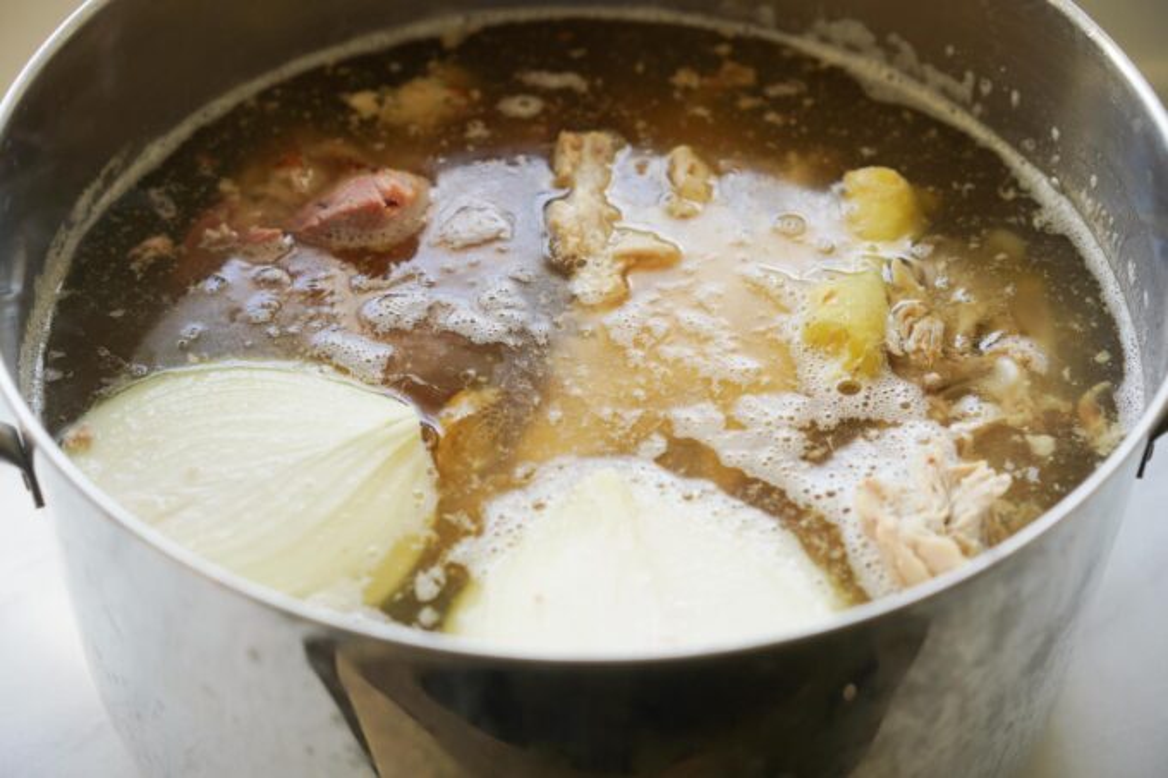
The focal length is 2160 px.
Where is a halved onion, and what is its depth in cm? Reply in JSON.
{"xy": [631, 565], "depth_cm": 48.4}
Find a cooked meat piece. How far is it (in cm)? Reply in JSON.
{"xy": [596, 224], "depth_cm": 59.4}
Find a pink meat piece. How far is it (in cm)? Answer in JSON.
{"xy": [366, 212], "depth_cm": 59.6}
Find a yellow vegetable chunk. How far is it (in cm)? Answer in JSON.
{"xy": [849, 320], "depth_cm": 55.9}
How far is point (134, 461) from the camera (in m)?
0.523
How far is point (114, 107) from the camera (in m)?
0.606
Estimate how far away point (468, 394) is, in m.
0.550
